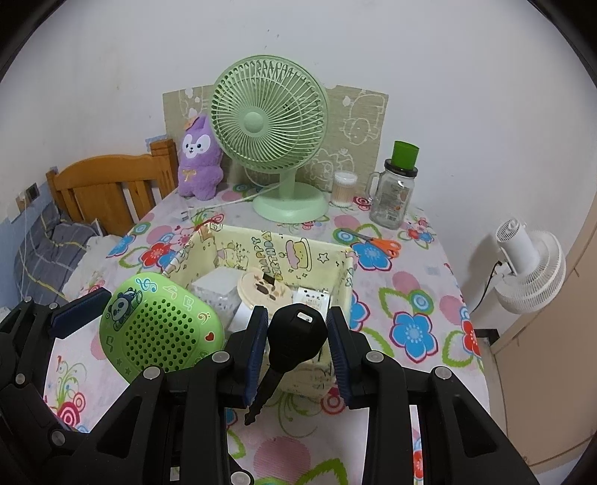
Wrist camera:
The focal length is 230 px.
Which lies at the greater depth: the wooden chair at (108, 190) or the cotton swab jar at (343, 188)?
Answer: The wooden chair
I'd like the distance from the camera to the purple plush at (200, 160). Roughly is fine. Don't use digits.
Answer: Four hundred eighty-two millimetres
Quick check: how far is the wooden chair at (108, 190) from the basket at (299, 246)? Roughly is fine. Don't use digits.
Answer: Eight hundred forty-seven millimetres
What distance separates the black key at (295, 340) from the camera? Roughly is fine. Don't use digits.
Answer: One hundred thirteen millimetres
Which lies at the greater depth: pixel (432, 359) or the green desk fan at (269, 122)?
Answer: The green desk fan at (269, 122)
If you measured straight from the cotton swab jar at (343, 188) to the black key at (295, 340) with a ruler, what would you get? Roughly is fine. Don't use digits.
Answer: Four hundred fifty millimetres
